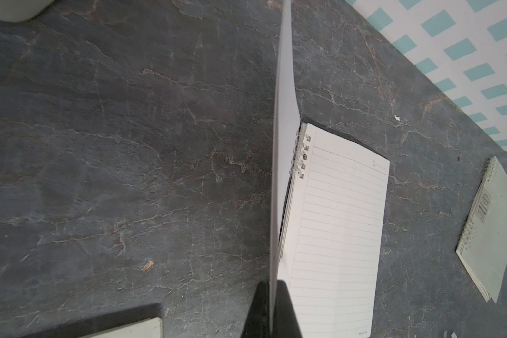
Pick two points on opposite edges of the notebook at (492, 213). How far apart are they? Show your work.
Physical size ≈ 22.3 cm
Edges: (474, 283), (504, 171)
Size in the image = √((504 − 474)² + (283 − 171)²) = 116 px
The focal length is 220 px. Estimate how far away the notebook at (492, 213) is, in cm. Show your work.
Depth = focal length × physical size ÷ size in the image = 220 × 22.3 ÷ 116 = 42.3 cm
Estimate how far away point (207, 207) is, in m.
0.19
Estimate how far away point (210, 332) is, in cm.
18.9
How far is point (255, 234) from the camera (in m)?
0.21
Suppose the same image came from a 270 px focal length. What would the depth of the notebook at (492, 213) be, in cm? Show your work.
Depth = focal length × physical size ÷ size in the image = 270 × 22.3 ÷ 116 = 51.9 cm
